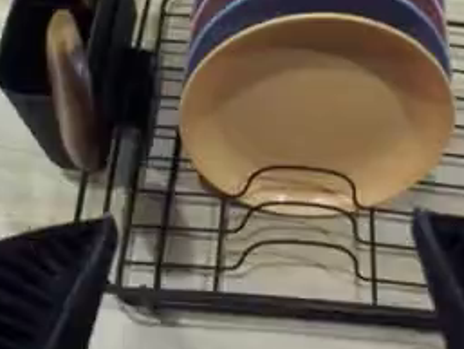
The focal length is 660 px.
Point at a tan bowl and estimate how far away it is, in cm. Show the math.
Position in the image: (316, 93)
Opposite edges: (180, 126), (452, 101)
Size in the image = √((452 − 180)² + (126 − 101)²) = 273 px
Real size ≈ 17.4 cm
Depth = focal length × real size ÷ size in the image = 660 × 17.4 ÷ 273 = 42.1 cm
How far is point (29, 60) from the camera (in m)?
0.42
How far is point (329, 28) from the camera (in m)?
0.38
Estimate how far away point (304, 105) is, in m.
0.43
